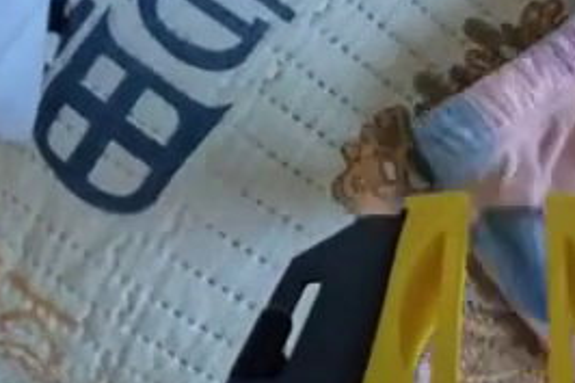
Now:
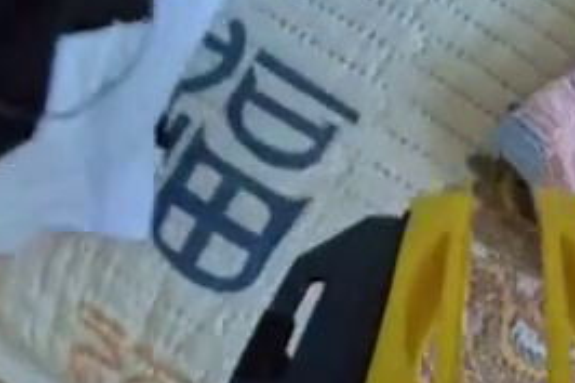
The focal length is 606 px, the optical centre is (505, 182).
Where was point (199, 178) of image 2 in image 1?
[99, 74]
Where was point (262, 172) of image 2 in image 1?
[174, 71]
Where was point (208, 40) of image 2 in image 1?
out of view
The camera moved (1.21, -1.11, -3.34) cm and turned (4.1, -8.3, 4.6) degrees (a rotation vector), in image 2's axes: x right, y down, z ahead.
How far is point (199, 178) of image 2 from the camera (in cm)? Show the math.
In image 1: (99, 74)
Lens distortion: too large to triangulate
Estimated depth ~ 22.6 cm
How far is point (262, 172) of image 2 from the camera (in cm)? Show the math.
In image 1: (174, 71)
Lens distortion: too large to triangulate
Estimated depth ~ 23.2 cm
